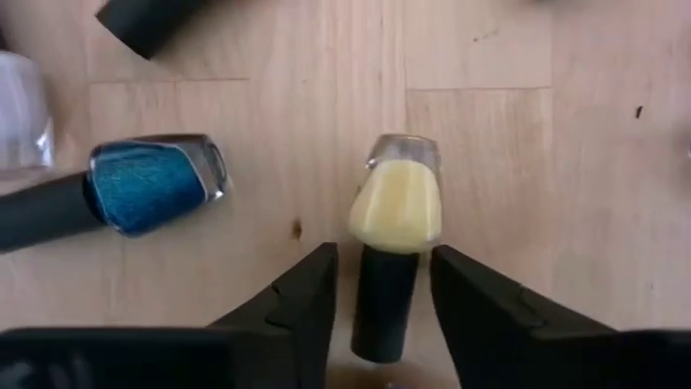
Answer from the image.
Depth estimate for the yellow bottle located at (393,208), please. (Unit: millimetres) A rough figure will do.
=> ~84 millimetres
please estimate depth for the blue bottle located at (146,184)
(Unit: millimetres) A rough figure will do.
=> ~81 millimetres
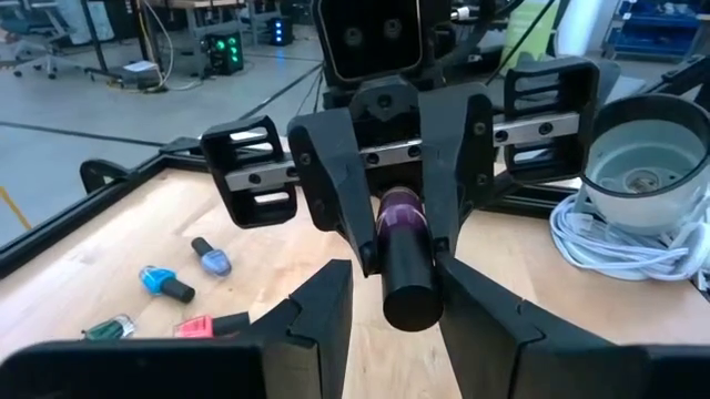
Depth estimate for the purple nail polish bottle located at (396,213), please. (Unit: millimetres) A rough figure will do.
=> ~123 millimetres
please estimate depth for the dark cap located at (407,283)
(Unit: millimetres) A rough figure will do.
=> ~90 millimetres
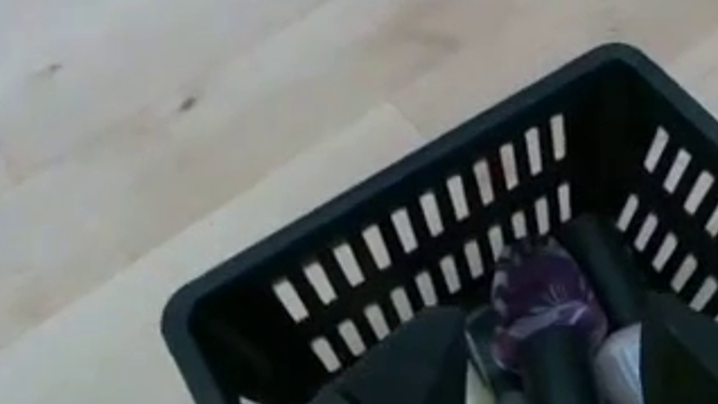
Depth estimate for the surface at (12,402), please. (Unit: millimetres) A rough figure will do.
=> ~198 millimetres
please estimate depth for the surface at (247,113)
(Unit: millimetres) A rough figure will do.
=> ~232 millimetres
